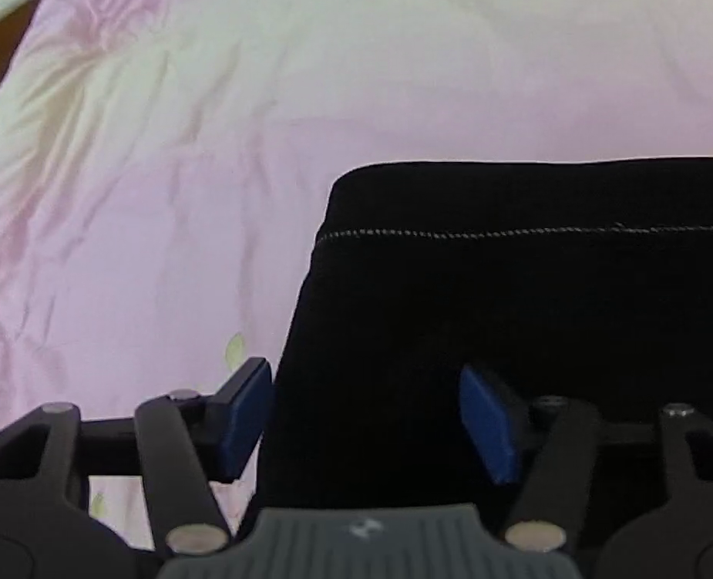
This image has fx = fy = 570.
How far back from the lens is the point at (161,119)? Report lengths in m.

Approx. 0.442m.

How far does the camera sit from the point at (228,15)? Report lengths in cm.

Approx. 45.1cm.

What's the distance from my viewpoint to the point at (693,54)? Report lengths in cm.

Approx. 24.5cm.

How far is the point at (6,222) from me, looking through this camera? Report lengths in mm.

Approx. 514mm.

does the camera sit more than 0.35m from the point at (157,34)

Yes.

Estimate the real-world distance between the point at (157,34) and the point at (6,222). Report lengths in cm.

Approx. 25.1cm.

